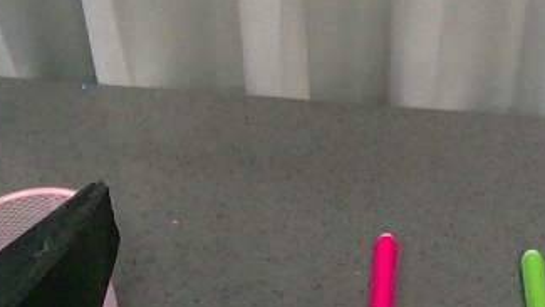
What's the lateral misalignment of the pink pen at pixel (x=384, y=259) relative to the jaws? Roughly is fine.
3 cm right.

